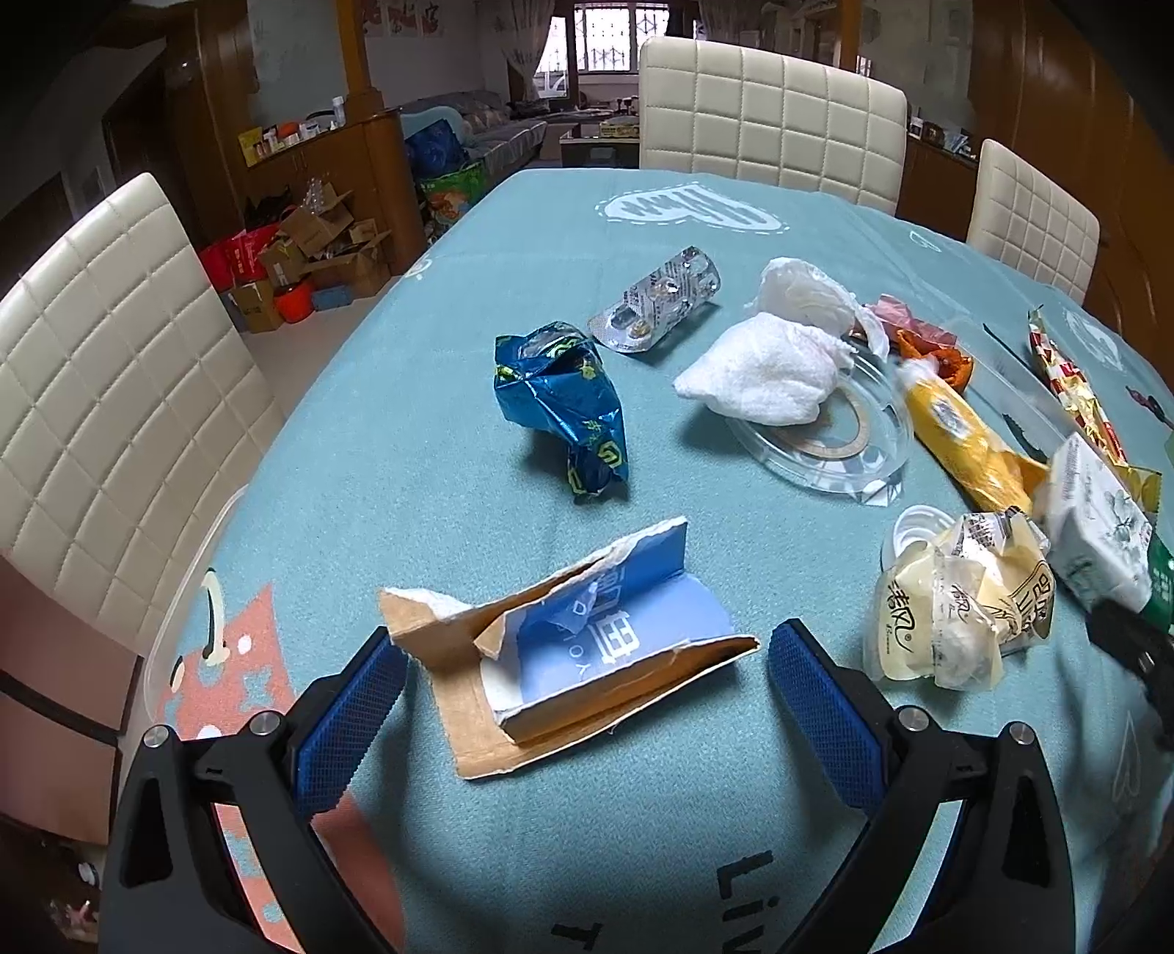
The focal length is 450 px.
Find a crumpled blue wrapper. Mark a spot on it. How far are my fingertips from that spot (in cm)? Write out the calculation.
Where the fingertips would meet: pixel (586, 616), depth ≈ 13.1 cm
Crumpled blue wrapper: pixel (569, 401), depth ≈ 13.4 cm
Ahead = object depth - fingertip depth = 13.4 - 13.1 = 0.3 cm
Right of the fingertips ≈ -0.5 cm
Down from the fingertips ≈ -6.4 cm
Straight-line distance = √(ahead² + right² + down²) = √(0.3² + (-0.5)² + (-6.4)²) = 6.4 cm
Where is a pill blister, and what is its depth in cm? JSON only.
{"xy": [657, 301], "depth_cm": 18.7}
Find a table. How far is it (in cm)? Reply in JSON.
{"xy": [412, 441], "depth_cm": 17.2}
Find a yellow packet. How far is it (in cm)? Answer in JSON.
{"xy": [962, 441], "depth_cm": 14.1}
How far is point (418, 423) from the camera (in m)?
0.178
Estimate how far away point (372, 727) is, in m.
0.089
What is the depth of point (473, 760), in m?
0.101
